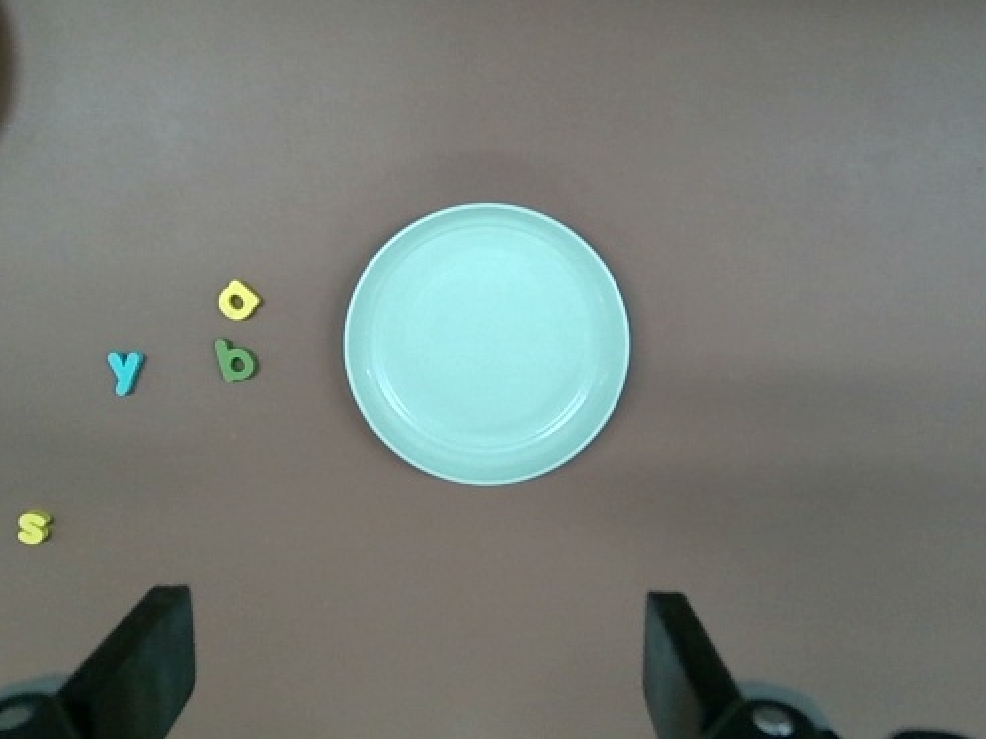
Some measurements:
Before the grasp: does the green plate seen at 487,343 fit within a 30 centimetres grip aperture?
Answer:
yes
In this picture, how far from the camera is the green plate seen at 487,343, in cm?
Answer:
55.6 centimetres.
